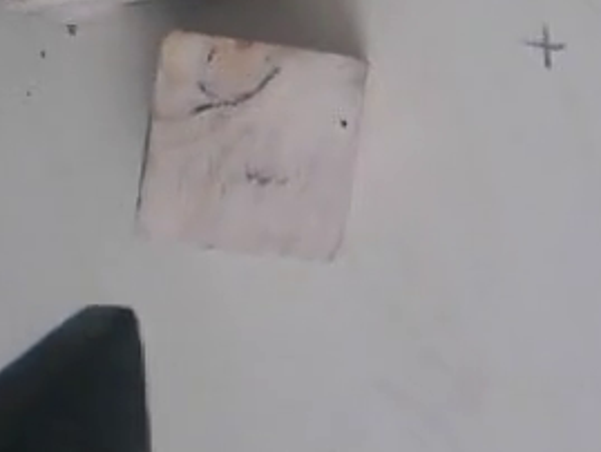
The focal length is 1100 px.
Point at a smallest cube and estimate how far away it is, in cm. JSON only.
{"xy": [255, 126], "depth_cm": 20.4}
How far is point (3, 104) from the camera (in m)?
0.24
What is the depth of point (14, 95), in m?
0.24
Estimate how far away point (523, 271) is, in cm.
24.7
